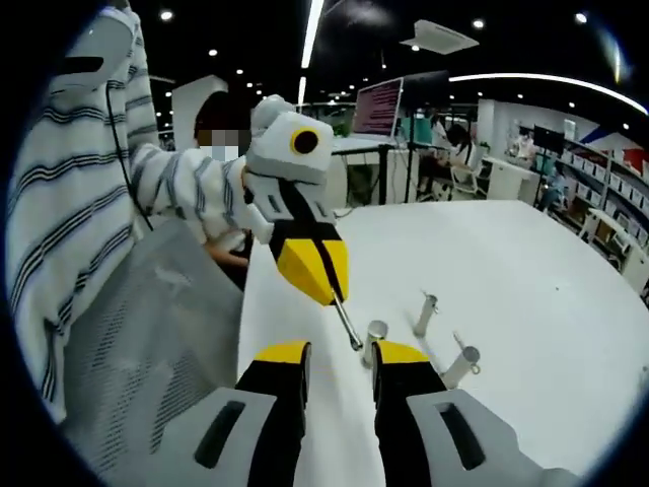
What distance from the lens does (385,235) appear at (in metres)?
0.466

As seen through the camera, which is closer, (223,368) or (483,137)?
(223,368)

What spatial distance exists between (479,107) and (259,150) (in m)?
6.590

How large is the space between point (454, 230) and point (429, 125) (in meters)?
1.558

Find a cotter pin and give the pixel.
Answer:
[345, 317]

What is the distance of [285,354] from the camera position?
8.9cm

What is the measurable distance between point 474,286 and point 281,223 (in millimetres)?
329

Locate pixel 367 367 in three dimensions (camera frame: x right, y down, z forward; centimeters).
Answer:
(3.7, 13.2, 21.2)

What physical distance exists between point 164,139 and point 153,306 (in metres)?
4.907

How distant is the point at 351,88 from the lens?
14.260 feet

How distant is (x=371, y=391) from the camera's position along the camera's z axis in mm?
187

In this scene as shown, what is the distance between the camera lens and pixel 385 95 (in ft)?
1.982

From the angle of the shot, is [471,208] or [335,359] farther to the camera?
[471,208]

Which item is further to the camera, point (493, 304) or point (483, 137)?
point (483, 137)

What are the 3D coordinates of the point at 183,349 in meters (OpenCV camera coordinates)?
(-0.174, 0.116, 0.182)

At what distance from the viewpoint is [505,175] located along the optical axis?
2.341 m

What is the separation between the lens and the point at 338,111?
15.308ft

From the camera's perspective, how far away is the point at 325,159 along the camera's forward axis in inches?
7.62
